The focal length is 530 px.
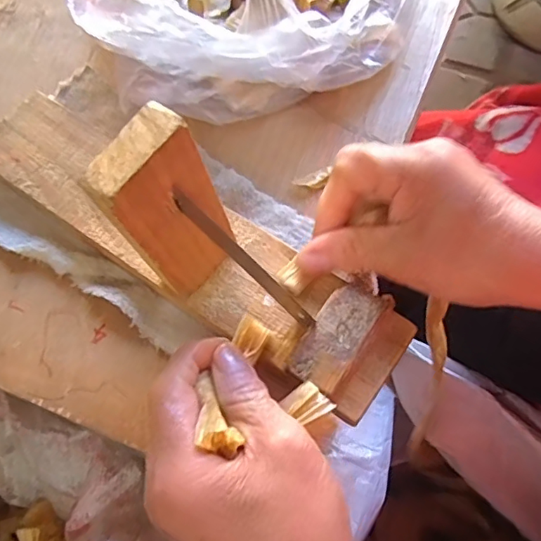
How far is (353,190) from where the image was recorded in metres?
0.26

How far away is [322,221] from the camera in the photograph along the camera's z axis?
27.1 centimetres

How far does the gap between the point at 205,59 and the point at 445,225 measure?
0.17 metres

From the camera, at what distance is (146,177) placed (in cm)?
19.8

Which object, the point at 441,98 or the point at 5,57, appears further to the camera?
the point at 441,98

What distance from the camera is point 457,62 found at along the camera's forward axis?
94.2cm

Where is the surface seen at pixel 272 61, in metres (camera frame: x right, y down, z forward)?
(0.002, -0.117, 0.305)

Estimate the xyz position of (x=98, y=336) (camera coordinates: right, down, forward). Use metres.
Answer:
(-0.095, 0.037, 0.300)

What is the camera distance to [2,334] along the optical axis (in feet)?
1.01

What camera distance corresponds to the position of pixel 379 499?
0.41 meters

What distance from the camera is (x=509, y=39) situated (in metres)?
0.95

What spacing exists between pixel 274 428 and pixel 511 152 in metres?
0.68

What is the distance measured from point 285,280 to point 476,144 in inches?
23.93

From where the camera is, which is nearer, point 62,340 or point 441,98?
point 62,340

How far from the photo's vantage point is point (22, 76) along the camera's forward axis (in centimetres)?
38.8

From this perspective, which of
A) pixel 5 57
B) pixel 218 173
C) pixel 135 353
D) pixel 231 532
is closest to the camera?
pixel 231 532

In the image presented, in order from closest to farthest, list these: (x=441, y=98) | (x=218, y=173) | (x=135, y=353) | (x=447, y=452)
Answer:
(x=135, y=353), (x=218, y=173), (x=447, y=452), (x=441, y=98)

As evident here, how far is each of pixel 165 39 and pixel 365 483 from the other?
0.35 metres

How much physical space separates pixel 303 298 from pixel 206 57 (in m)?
0.15

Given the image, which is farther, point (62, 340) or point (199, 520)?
point (62, 340)

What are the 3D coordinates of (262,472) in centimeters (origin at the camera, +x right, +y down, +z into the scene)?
(-0.3, 7.6, 19.6)

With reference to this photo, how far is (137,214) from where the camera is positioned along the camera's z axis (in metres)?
0.21

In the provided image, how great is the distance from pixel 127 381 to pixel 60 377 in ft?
0.12
